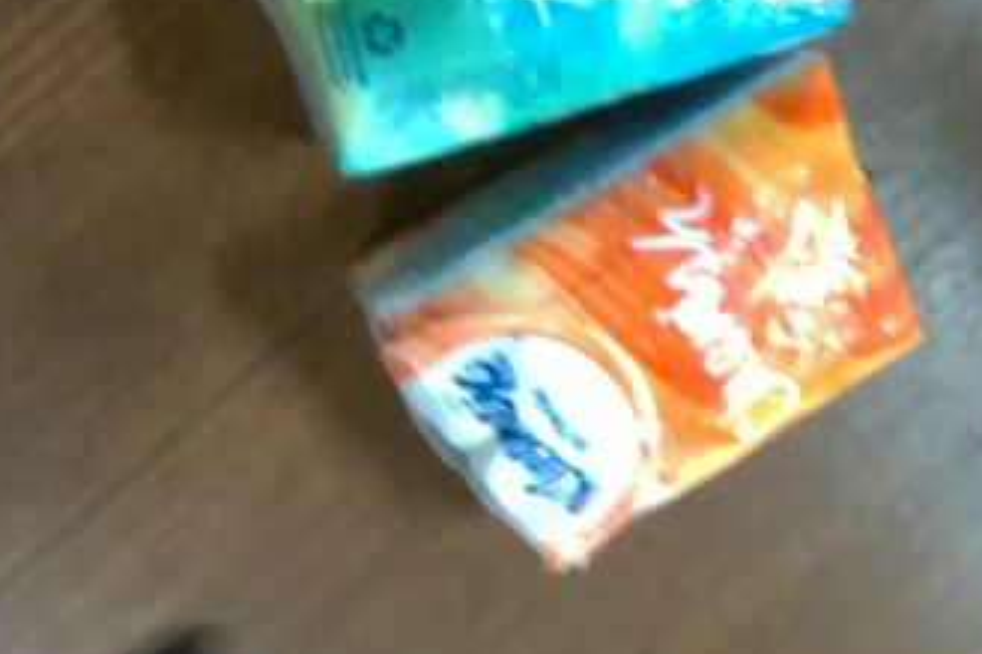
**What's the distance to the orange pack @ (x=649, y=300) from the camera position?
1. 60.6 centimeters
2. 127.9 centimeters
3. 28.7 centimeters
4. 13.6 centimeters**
4.

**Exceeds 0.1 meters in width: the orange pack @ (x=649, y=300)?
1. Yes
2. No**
2.

